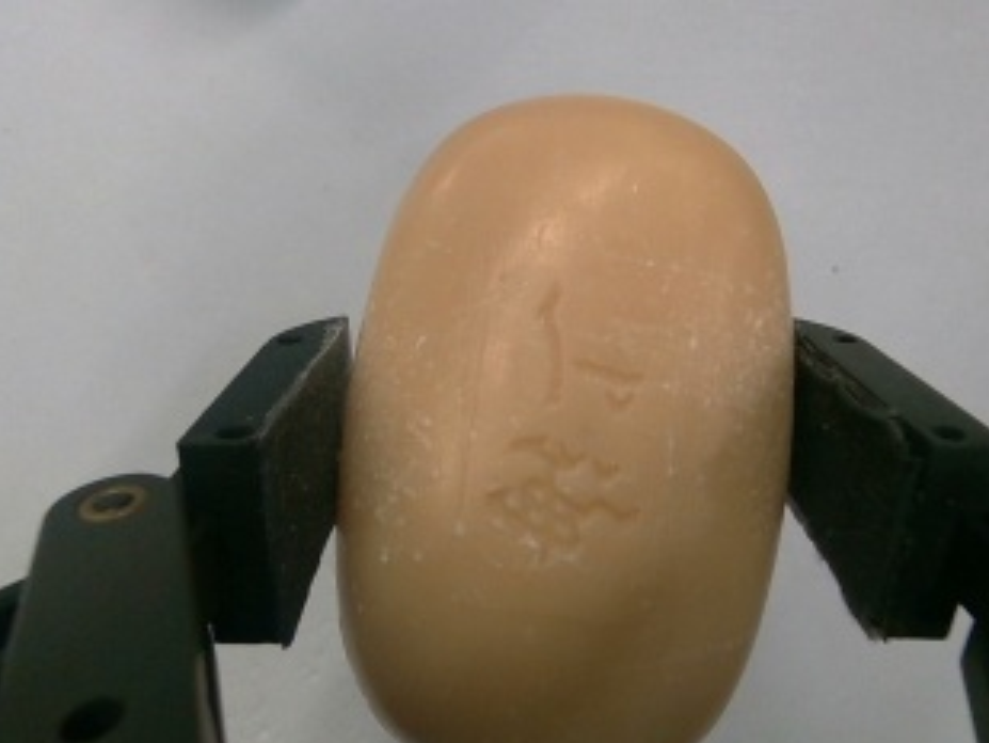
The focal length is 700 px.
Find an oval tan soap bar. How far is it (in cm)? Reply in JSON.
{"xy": [568, 411], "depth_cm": 8.0}
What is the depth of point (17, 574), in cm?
17.7
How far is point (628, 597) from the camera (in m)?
0.08
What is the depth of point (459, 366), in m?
0.08
